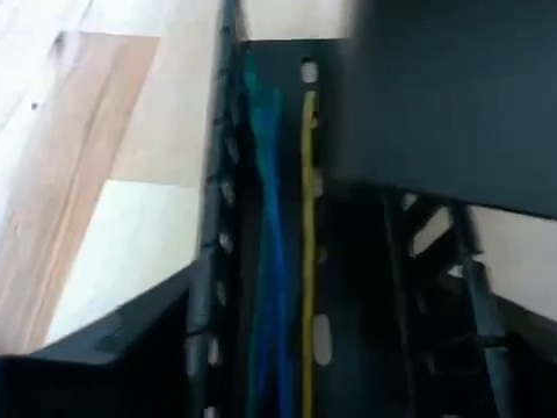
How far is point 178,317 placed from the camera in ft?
0.251

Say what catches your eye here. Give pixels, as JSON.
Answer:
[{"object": "cables", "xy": [275, 232]}]

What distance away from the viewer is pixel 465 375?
0.078 m

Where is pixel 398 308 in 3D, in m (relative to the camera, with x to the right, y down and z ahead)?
(0.034, 0.028, 0.107)

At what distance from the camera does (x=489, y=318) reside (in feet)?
0.234

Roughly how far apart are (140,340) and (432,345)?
0.068 metres

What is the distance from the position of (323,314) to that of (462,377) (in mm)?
43

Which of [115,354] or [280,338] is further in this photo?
[280,338]

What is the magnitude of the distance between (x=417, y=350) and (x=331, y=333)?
2.4 centimetres

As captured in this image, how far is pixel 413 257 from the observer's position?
0.101m

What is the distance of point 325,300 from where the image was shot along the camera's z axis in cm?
11.4

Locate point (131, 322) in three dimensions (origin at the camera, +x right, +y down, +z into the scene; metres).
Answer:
(-0.027, 0.021, 0.068)

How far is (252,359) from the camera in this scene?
0.107 metres

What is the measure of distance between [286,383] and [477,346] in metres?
0.054

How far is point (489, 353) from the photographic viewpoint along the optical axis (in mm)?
70

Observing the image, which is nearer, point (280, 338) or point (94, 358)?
point (94, 358)

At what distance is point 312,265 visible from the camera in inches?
4.65
